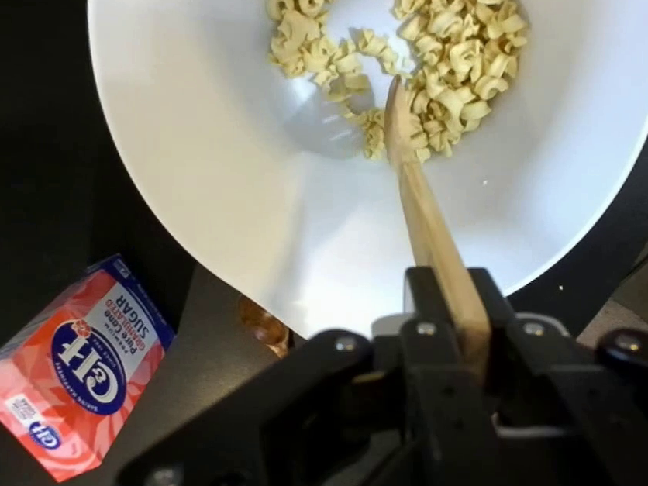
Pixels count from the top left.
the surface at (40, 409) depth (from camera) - 38.4 cm
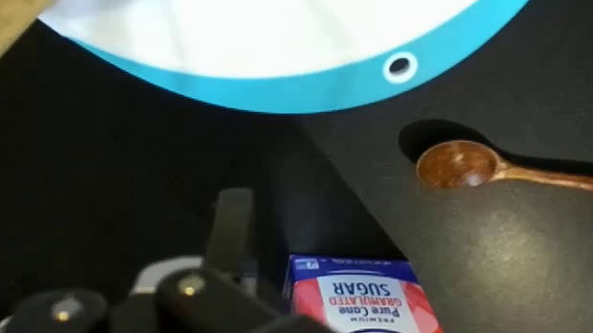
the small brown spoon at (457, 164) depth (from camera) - 49.2 cm
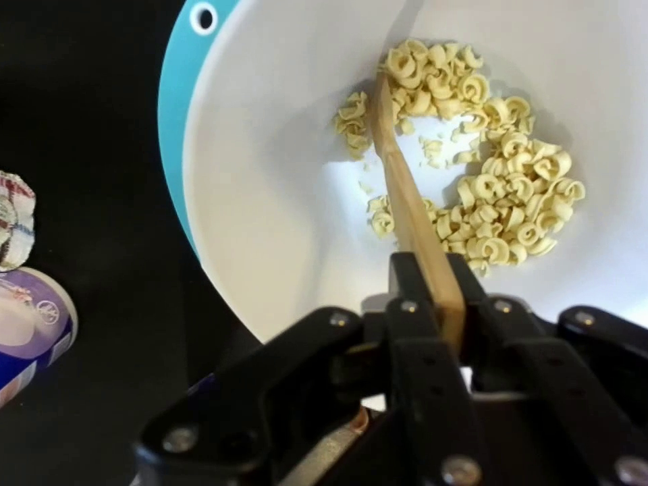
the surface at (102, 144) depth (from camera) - 45.3 cm
